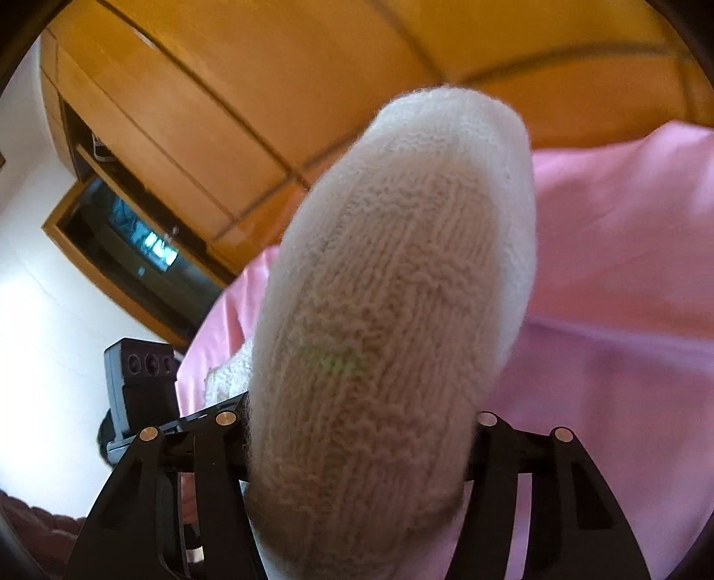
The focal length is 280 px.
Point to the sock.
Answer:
[393,277]

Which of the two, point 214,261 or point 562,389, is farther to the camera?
point 214,261

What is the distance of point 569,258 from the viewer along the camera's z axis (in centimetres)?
18.6

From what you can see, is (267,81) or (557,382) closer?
(557,382)

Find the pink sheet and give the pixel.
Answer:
(625, 268)

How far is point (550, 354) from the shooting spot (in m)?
0.165

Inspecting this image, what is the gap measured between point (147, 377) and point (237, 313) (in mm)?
481

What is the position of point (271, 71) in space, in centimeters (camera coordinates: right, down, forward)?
(-16.1, -42.2, 36.6)

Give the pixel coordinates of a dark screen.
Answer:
[134, 250]

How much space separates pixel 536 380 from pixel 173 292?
9.539 ft

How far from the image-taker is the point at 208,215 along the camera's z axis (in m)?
0.927

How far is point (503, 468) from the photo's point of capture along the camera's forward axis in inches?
2.13

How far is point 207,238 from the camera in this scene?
111.9cm

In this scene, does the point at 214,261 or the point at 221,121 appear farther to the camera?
the point at 214,261

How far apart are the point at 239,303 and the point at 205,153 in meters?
0.453

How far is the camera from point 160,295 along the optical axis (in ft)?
7.383

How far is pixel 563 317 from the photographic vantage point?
170 mm

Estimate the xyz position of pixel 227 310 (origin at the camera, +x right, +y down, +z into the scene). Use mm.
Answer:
(-358, 33, 701)

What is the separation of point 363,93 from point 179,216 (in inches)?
42.08

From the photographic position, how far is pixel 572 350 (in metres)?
0.153
